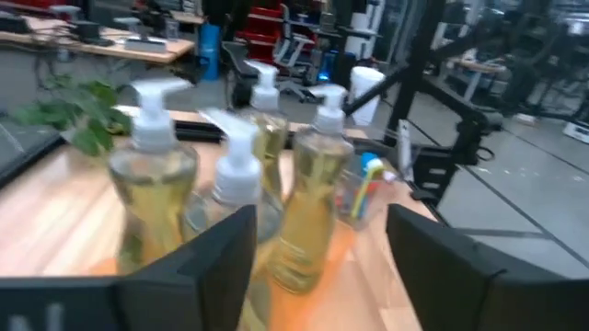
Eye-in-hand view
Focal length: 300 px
Is it the spot at pixel (515, 244) or the spot at pixel (495, 262) that's closer to the camera?

spot at pixel (495, 262)

How far would I have to move to get from the spot at pixel (286, 49) to the spot at pixel (422, 225) in a straight line, in meters? Just the number.

4.35

Compared with the spot at pixel (494, 178), is the spot at pixel (562, 253) farther from the camera? Write 1 for yes and 0 for no.

0

Estimate the camera's range to the spot at pixel (422, 225). (in meters) Just the number.

0.09

Between the spot at pixel (494, 178) and the spot at pixel (231, 189), what's the distance, in meters? Just the number.

3.43

Quick one: depth of the spot at pixel (286, 49), in meters? Just the number.

4.11

